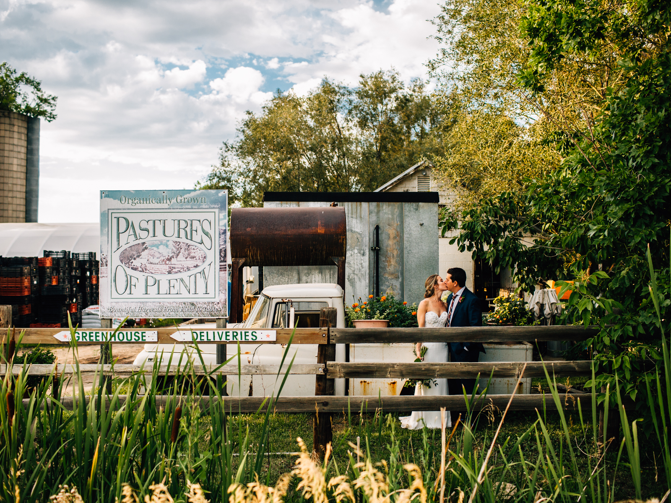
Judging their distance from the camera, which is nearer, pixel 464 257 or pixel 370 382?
pixel 370 382

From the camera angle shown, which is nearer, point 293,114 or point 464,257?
point 464,257

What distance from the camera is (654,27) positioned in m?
3.79

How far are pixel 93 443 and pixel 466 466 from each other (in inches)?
57.6

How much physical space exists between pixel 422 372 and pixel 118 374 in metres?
2.39

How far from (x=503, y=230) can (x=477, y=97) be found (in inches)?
391

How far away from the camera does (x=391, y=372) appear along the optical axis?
3.66 metres

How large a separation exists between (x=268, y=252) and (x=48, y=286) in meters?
7.14

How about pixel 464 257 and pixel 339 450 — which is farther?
pixel 464 257

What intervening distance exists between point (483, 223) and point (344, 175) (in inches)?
917

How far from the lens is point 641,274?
131 inches

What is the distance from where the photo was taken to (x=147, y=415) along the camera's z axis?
2.01 m

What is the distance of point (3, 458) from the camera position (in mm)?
1873

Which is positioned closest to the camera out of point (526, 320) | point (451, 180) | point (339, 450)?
point (339, 450)

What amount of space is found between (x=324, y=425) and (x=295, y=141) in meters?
24.6

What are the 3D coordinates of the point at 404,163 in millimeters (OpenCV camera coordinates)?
(3987, -5110, 27211)

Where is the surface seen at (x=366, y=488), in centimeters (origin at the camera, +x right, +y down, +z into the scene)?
(8, 63, 125)

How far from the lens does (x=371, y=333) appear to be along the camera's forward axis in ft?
12.0

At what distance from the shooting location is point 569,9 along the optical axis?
4136 mm

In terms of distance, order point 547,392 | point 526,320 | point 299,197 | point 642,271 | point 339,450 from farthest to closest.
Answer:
point 299,197
point 526,320
point 547,392
point 339,450
point 642,271

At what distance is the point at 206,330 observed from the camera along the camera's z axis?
3.78m

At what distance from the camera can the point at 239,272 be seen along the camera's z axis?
7.02m

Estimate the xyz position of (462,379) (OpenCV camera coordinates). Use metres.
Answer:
(1.37, 1.39, 5.04)
